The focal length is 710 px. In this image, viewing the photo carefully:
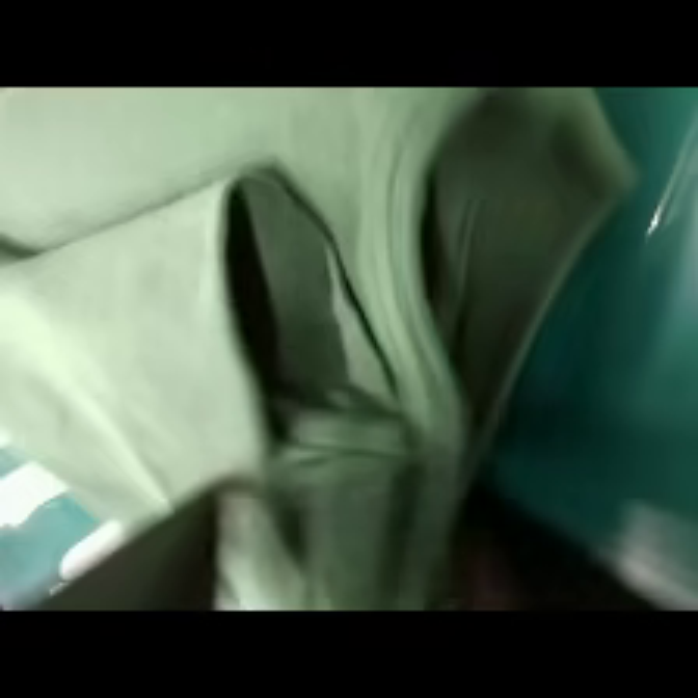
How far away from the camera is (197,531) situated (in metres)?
0.135

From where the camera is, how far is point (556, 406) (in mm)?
128

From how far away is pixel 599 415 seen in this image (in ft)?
0.403

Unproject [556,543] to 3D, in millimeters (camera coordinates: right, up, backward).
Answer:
(43, -27, -123)

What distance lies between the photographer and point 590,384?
4.81 inches

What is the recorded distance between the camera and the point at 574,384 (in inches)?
4.89

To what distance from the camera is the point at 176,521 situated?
0.137m

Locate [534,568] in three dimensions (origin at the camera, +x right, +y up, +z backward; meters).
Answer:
(0.037, -0.029, -0.114)

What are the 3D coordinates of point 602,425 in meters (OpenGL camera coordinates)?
(0.052, -0.006, -0.123)

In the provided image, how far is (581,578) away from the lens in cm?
11.0

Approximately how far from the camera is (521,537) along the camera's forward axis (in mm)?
124

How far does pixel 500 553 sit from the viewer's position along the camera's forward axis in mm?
123
